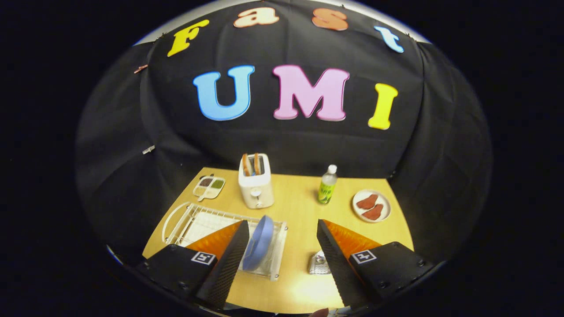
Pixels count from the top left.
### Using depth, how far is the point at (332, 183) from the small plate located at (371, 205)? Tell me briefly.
Roughly 0.247 m.

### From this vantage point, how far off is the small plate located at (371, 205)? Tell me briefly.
Around 0.543 m.

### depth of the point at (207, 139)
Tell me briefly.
0.784 m or so.

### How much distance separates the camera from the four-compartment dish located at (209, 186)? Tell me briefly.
I'd say 0.676 m.

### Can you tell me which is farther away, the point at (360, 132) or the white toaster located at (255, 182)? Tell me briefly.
The point at (360, 132) is deeper.

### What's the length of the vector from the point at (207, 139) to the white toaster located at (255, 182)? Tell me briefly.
It's about 0.524 m.

